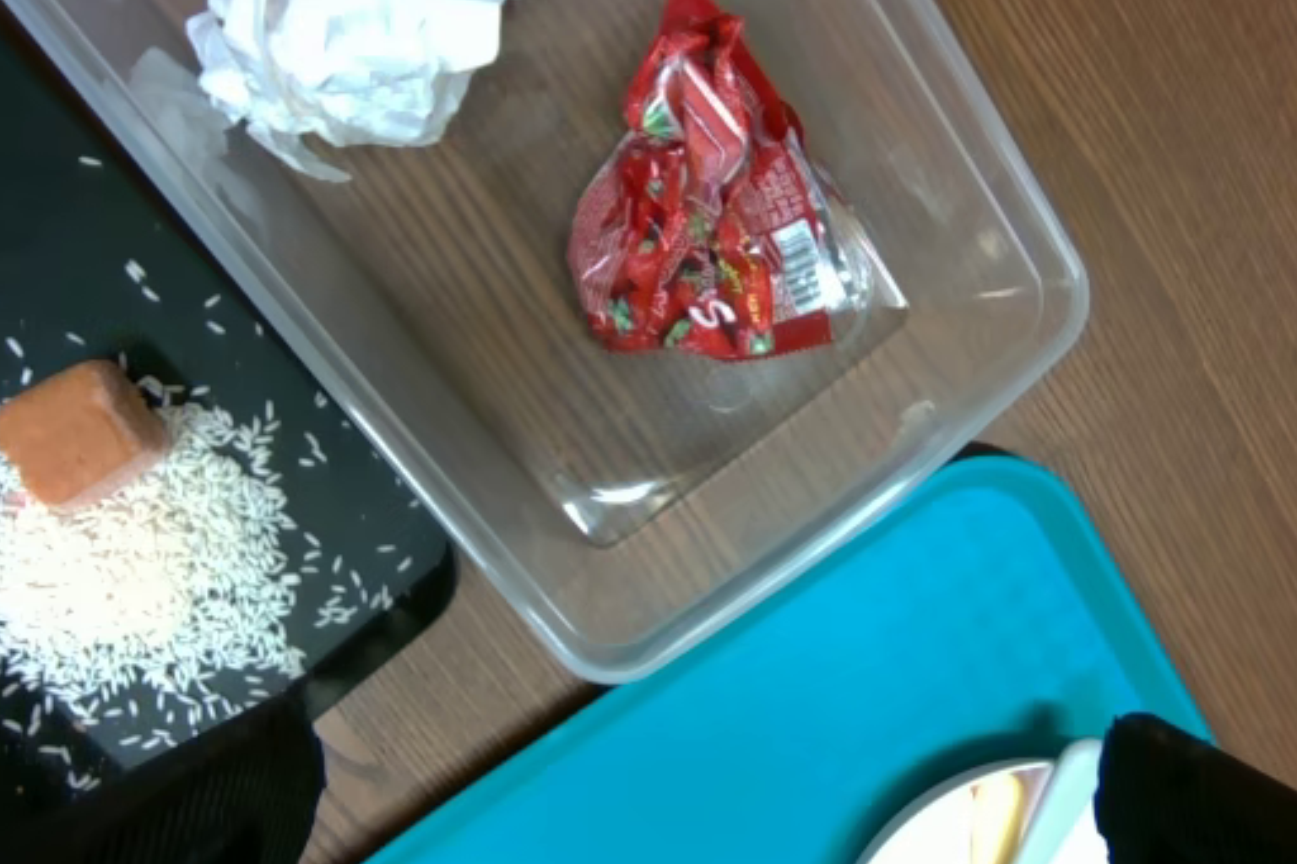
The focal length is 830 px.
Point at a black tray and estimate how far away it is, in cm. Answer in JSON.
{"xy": [31, 221], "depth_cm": 27.2}
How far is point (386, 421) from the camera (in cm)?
21.0
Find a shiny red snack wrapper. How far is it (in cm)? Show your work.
Location: (705, 252)
Opposite edges: (577, 209), (804, 156)
Size in the image = √((804 - 577)² + (209 - 156)²) = 233 px
Actual size ≈ 8.4 cm
Distance = focal length × actual size / size in the image = 830 × 8.4 / 233 = 29.9 cm
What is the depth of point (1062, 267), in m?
0.232
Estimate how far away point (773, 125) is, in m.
0.286
